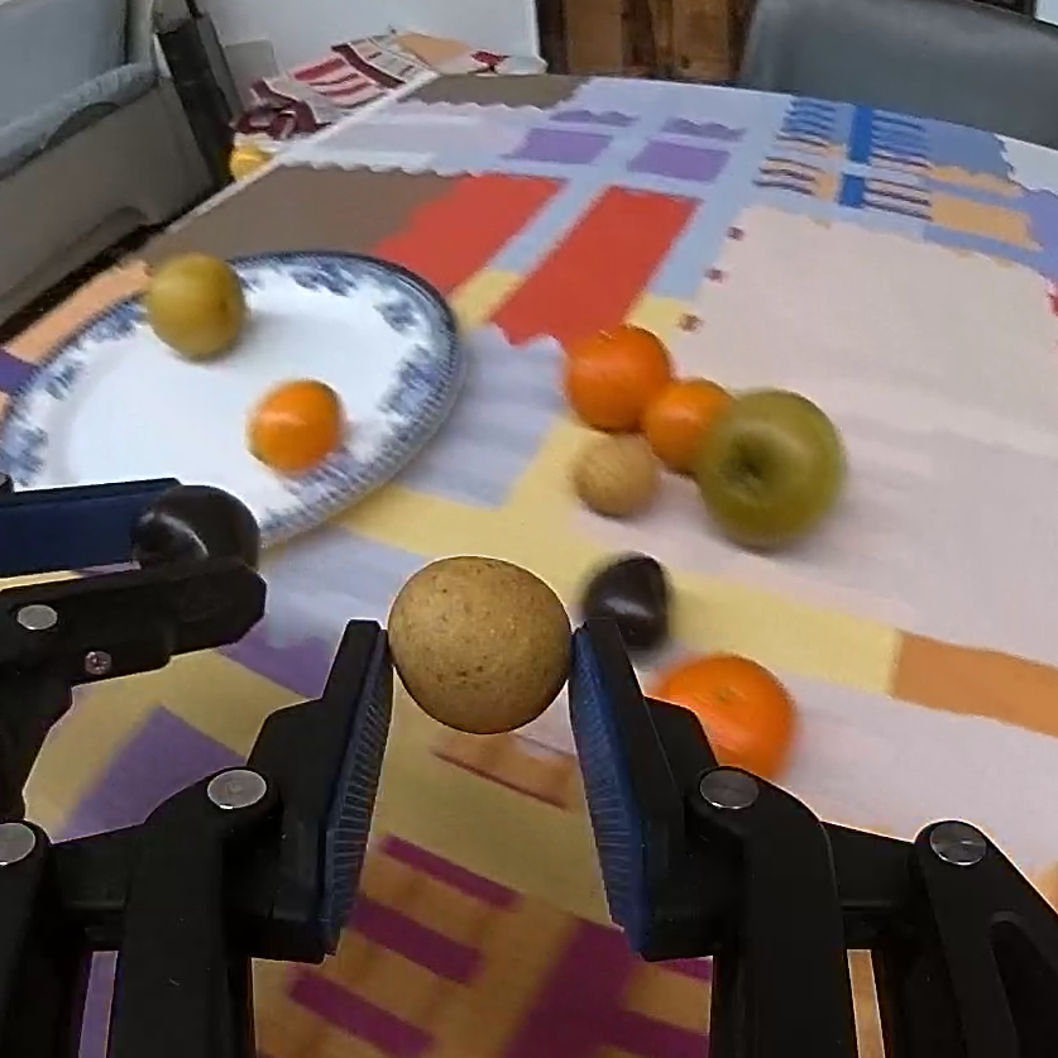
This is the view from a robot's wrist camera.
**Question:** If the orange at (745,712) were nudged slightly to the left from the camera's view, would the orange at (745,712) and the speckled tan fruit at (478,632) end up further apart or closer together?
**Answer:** Closer together

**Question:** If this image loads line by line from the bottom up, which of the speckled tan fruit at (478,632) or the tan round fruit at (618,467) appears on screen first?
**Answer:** The speckled tan fruit

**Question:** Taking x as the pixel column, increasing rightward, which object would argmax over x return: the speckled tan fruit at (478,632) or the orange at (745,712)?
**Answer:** The orange

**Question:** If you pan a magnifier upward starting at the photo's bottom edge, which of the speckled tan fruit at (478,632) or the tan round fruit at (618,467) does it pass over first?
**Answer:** The speckled tan fruit

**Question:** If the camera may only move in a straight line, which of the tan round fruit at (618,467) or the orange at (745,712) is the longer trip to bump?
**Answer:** The tan round fruit

